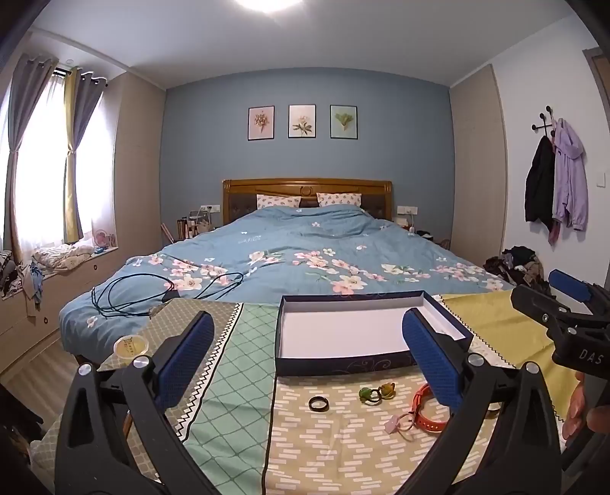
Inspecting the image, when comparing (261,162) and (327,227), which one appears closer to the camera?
(327,227)

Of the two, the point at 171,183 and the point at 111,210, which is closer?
the point at 111,210

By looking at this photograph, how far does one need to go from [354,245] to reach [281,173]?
1425 mm

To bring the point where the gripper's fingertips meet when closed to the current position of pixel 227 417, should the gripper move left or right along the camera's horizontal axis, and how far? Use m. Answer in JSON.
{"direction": "left", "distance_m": 0.087}

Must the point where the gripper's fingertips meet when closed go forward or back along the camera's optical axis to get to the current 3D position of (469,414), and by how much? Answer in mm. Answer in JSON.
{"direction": "back", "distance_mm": 93}

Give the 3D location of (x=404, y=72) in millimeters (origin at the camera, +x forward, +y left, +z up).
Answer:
(2034, -1142, 2042)

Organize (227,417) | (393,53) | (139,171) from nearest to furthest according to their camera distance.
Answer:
(227,417) < (393,53) < (139,171)

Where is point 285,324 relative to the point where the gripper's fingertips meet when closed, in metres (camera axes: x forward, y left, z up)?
(0.265, 0.039, -0.104)

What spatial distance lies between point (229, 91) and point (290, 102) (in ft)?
2.534

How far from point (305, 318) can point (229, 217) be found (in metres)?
2.249

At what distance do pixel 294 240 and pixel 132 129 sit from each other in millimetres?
2309

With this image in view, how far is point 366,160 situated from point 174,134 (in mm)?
2353

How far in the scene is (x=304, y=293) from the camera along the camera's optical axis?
655 millimetres

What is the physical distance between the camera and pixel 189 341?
3.08 inches

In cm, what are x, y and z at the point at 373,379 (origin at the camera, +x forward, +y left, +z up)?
(26.0, -8.5, -17.4)

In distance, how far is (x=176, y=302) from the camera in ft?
1.450

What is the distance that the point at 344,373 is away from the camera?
0.273 meters

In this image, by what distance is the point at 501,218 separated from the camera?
159.0 cm

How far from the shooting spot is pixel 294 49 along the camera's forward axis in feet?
5.786

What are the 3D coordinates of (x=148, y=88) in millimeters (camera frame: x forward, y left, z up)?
(1850, 1912, 1885)

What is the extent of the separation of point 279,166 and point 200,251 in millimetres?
1554

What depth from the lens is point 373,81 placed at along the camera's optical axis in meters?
2.159

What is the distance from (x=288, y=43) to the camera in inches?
64.81

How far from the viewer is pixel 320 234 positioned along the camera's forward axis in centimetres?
156.2

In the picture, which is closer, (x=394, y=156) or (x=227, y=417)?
(x=227, y=417)

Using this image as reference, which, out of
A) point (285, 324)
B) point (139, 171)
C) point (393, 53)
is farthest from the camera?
point (139, 171)

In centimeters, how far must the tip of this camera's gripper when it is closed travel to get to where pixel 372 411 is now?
18.4
